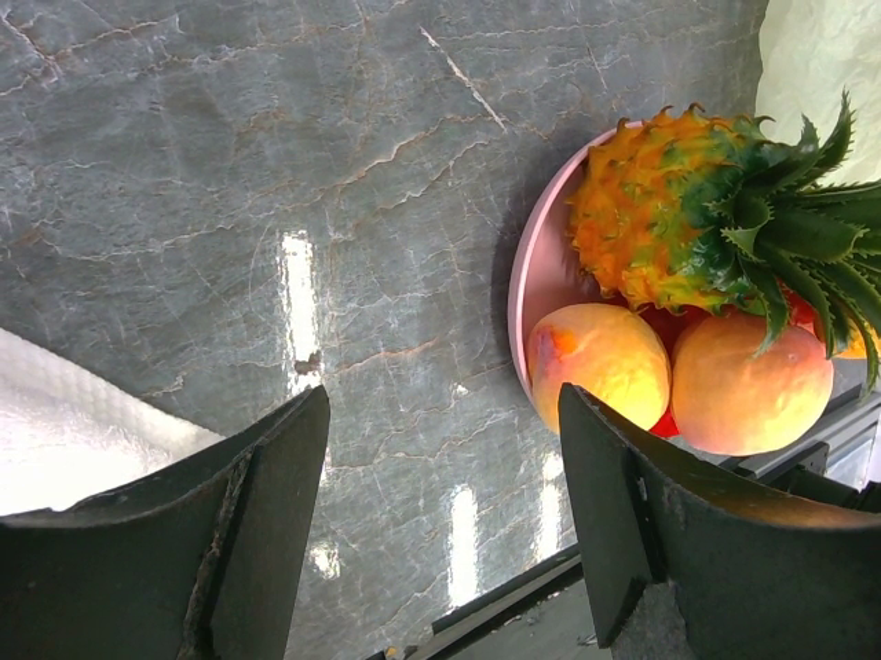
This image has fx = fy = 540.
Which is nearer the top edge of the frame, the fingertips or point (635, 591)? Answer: The fingertips.
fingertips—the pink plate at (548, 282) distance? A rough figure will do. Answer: Approximately 7 inches.
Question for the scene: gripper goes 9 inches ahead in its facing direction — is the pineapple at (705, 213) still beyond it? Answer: Nope.
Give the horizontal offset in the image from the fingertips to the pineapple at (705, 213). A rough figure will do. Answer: 4 inches right.
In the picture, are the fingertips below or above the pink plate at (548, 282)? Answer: Below.
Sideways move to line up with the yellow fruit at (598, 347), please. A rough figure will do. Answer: 3 inches right.
